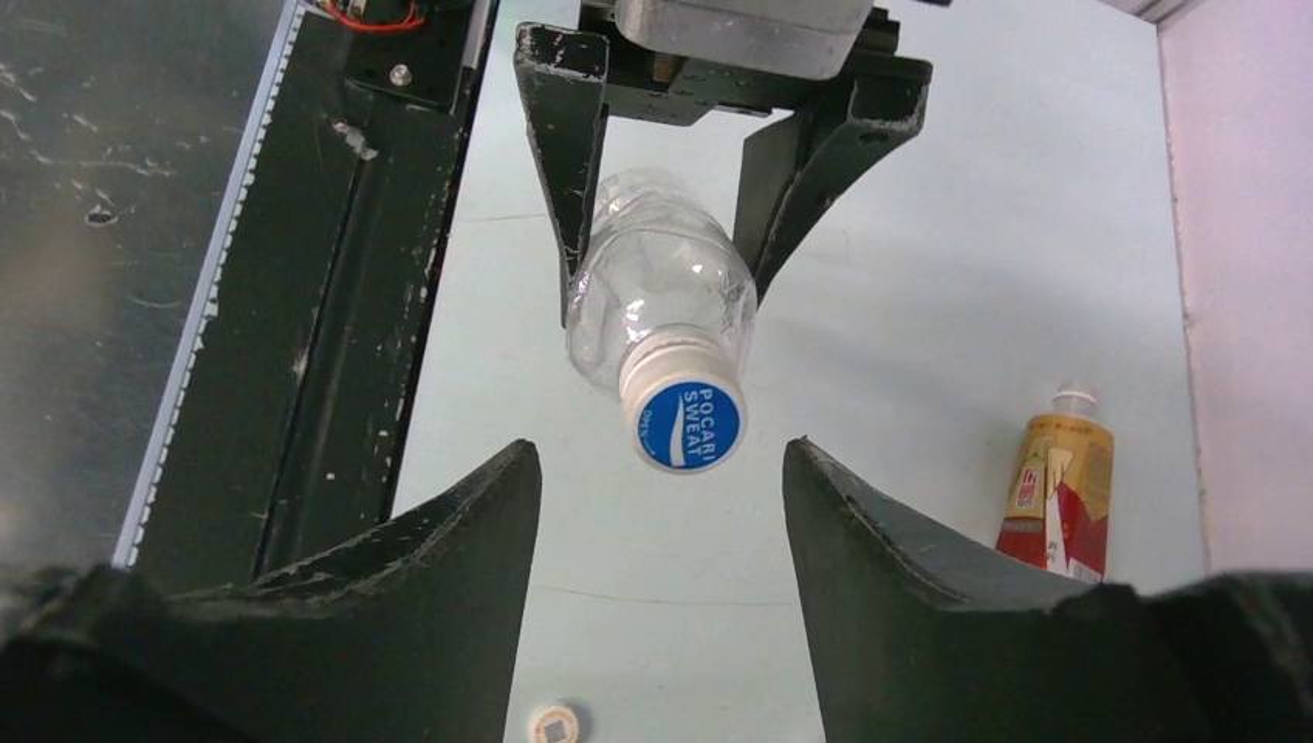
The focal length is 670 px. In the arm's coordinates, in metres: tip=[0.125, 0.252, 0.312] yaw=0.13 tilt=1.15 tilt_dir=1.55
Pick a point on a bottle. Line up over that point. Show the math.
Bottle: pixel (663, 287)
Going straight down, the gripper lands at: (646, 457)
Offset right in the picture ~ 0.011 m
Offset up in the picture ~ 0.051 m
Picture right, in the arm's axes = (cos(yaw), sin(yaw)) = (cos(0.13), sin(0.13)) = (0.992, 0.130)
Picture up, in the arm's axes = (-sin(yaw), cos(yaw)) = (-0.130, 0.992)
Move = offset right * picture right + offset up * picture up = 0.011 * (0.992, 0.130) + 0.051 * (-0.130, 0.992) = (0.004, 0.052) m
Target = tip + move = (0.125, 0.252) + (0.004, 0.052) = (0.129, 0.304) m
Length of the move = sqrt(0.004**2 + 0.052**2) = 0.052 m
Lined up before moving (within 0.02 m)? 0.052 >= 0.02, so no
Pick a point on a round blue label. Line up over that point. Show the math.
Round blue label: pixel (691, 414)
Going straight down, the gripper lands at: (646, 457)
Offset right in the picture ~ 0.009 m
Offset up in the picture ~ 0.010 m
Picture right, in the arm's axes = (cos(yaw), sin(yaw)) = (cos(0.13), sin(0.13)) = (0.992, 0.130)
Picture up, in the arm's axes = (-sin(yaw), cos(yaw)) = (-0.130, 0.992)
Move = offset right * picture right + offset up * picture up = 0.009 * (0.992, 0.130) + 0.010 * (-0.130, 0.992) = (0.008, 0.011) m
Target = tip + move = (0.125, 0.252) + (0.008, 0.011) = (0.133, 0.263) m
Length of the move = sqrt(0.008**2 + 0.011**2) = 0.014 m
Lined up before moving (within 0.02 m)? 0.014 < 0.02, so yes
